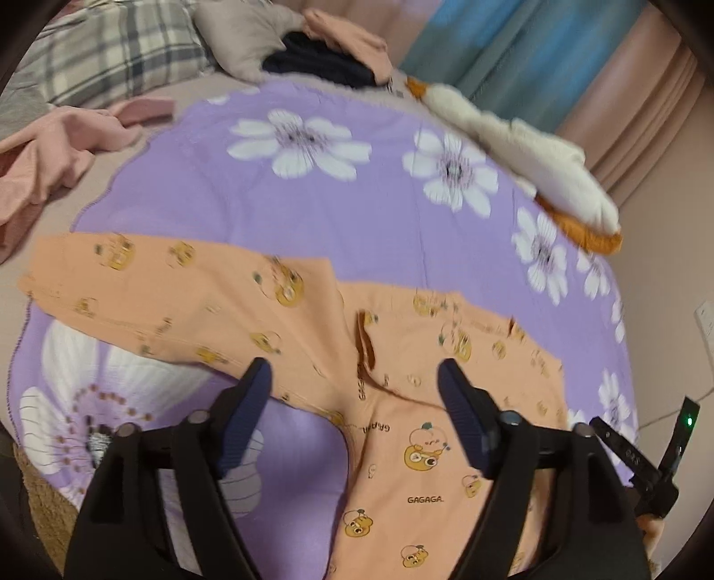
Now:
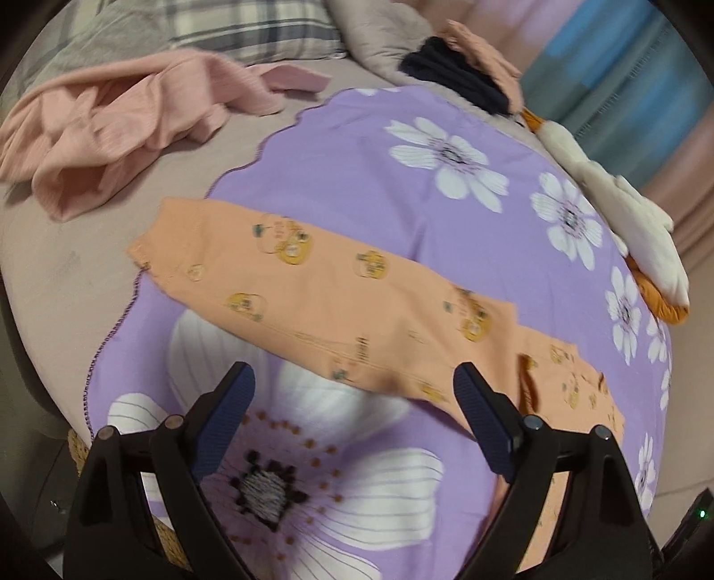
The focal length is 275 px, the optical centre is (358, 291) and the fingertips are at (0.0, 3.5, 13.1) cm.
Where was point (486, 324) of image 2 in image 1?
[299, 286]
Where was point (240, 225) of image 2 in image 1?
[86, 248]
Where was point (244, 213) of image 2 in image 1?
[89, 238]
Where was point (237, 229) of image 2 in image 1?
[84, 251]
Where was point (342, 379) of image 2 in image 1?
[146, 353]
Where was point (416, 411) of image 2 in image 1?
[216, 378]
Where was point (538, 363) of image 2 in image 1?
[381, 316]
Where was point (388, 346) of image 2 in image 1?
[186, 322]
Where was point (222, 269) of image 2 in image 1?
[73, 284]
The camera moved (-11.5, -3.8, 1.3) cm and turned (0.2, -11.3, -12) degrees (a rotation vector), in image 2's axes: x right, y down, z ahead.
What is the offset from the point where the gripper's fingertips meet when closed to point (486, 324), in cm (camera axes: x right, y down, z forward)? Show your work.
Match in image 1: (299, 286)
Lens distortion: too large to triangulate
Depth by eye ≈ 22.3 cm
Right of the camera ≈ 11.4 cm
Down from the camera ≈ 2.9 cm
Offset = (right, down, depth) - fingertips = (11.4, 2.9, 22.3) - (0.0, 3.5, 13.1) = (11.4, -0.6, 9.2) cm
Between the fingers? no
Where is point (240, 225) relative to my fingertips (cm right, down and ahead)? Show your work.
Match in image 1: (86, 248)
Lens distortion: too large to triangulate
Depth by eye ≈ 18.9 cm
Right of the camera ≈ -8.8 cm
Down from the camera ≈ -5.0 cm
Offset = (right, down, depth) - fingertips = (-8.8, -5.0, 18.9) - (0.0, 3.5, 13.1) = (-8.8, -8.5, 5.8) cm
Between the fingers? no
